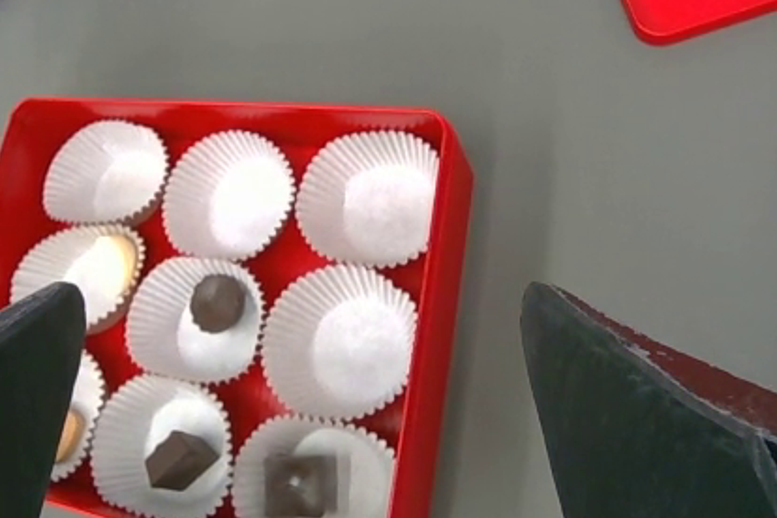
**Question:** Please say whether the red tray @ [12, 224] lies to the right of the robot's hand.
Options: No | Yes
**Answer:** No

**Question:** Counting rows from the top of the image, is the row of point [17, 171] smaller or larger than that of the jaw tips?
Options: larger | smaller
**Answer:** smaller

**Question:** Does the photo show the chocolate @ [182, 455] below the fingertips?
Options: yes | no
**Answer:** yes

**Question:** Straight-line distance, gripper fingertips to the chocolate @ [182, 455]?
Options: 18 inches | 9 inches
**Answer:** 9 inches

